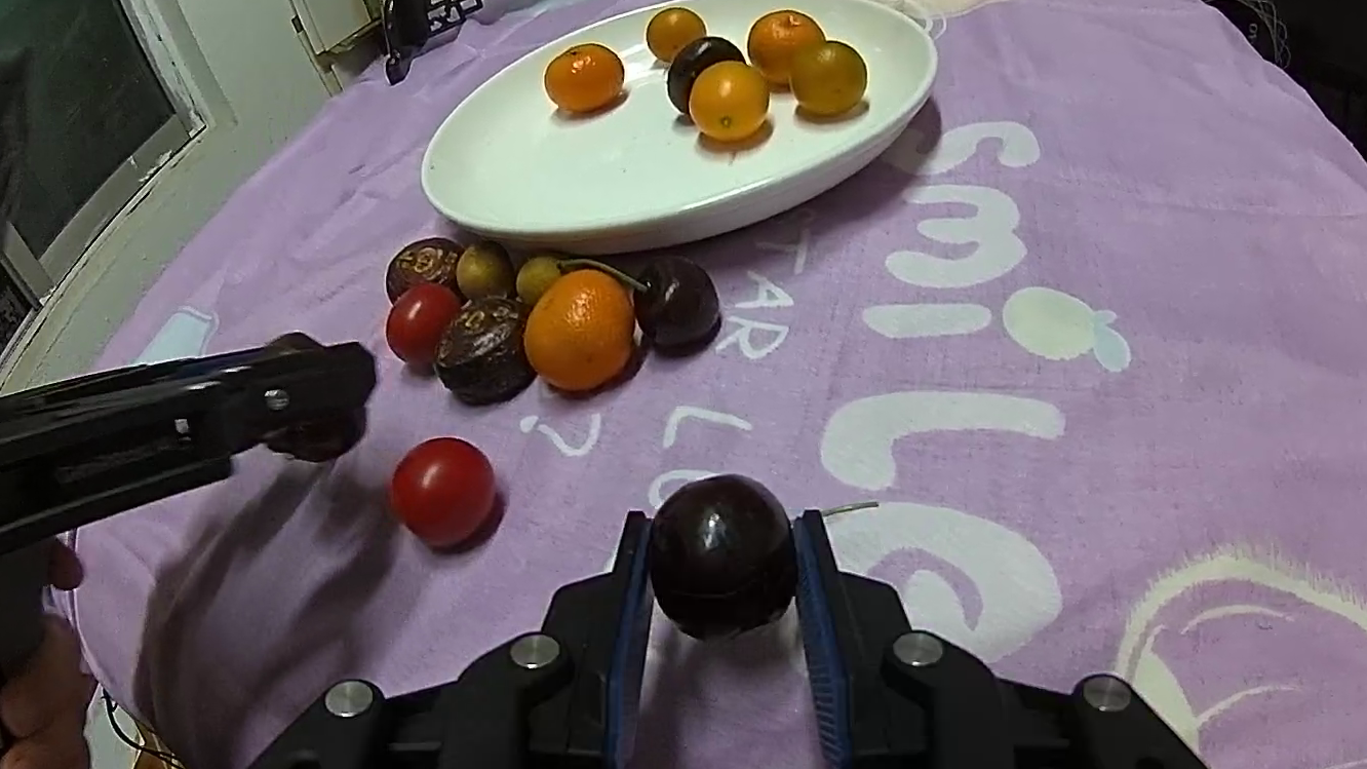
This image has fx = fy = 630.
The real-world distance between the tangerine located at column 785, row 32 and the orange located at column 580, row 329 is approximately 194 millimeters.
The distance between the lens and the dark fruit located at column 723, row 570 is 101 millimeters.
In the depth comparison of the white plate and the orange located at column 580, row 329, the closer one is the orange.
Seen from the camera, the tangerine located at column 785, row 32 lies at a depth of 280 millimeters.
Measured across, the orange located at column 580, row 329 comes to 35 millimeters.
